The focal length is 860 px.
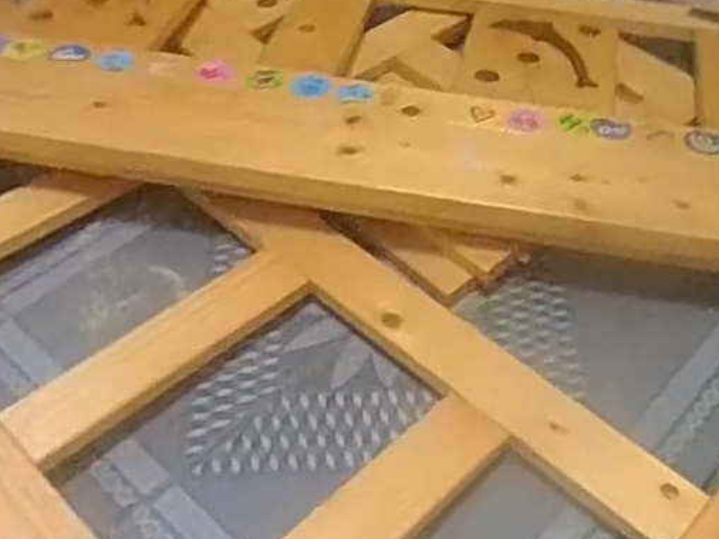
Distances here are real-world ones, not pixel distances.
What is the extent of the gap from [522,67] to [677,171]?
218mm

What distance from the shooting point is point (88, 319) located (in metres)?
0.760

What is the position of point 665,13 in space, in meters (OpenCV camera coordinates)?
(0.350, -0.292, 0.948)

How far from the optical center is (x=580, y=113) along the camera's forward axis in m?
0.796

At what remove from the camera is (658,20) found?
3.104 ft

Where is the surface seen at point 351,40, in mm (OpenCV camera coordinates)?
(-7, -241, 902)

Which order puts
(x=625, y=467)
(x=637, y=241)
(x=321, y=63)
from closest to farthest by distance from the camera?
(x=625, y=467) < (x=637, y=241) < (x=321, y=63)

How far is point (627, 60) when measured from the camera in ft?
3.074

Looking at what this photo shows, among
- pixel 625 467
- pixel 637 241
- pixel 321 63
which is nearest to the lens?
pixel 625 467

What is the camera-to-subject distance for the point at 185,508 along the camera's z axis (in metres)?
0.639

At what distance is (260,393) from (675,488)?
0.326 meters

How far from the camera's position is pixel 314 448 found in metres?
0.666

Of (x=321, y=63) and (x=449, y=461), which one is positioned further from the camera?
(x=321, y=63)

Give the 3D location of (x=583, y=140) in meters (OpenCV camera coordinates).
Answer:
(0.203, -0.117, 0.759)

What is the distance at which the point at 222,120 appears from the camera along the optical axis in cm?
78.4

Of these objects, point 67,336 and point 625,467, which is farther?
point 67,336

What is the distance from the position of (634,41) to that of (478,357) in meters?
0.499

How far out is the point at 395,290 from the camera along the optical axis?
723mm

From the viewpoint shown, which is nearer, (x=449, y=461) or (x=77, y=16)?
(x=449, y=461)

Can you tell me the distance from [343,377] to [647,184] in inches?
11.87

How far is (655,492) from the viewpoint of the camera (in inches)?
23.32

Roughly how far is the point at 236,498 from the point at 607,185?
38.7 centimetres

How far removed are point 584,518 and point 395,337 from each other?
0.662ft
